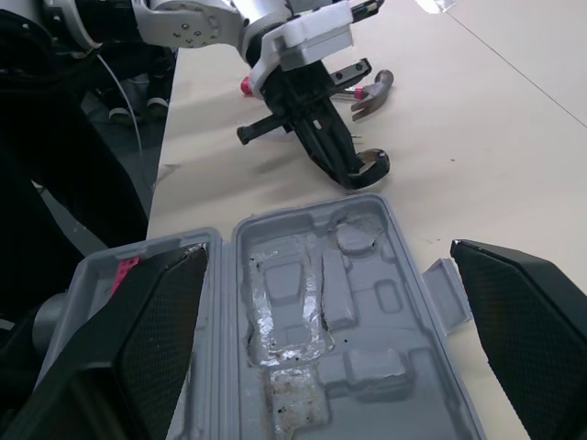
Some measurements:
Say which is more distant from the camera: the spot at pixel (182, 353) or the hammer at (371, 86).
Answer: It's the hammer at (371, 86).
how far away is the spot at pixel (198, 175) from the camera in this shot
Answer: Around 362 millimetres.
Length of the straight line joining the spot at pixel (182, 353) and the hammer at (371, 86)?
Answer: Estimated: 369 millimetres.
I need to know if the spot at pixel (337, 222) is closer than 100 millimetres to the camera.
Answer: No
How far is the spot at pixel (241, 359) from where the picture was taken?
Answer: Around 215 millimetres.
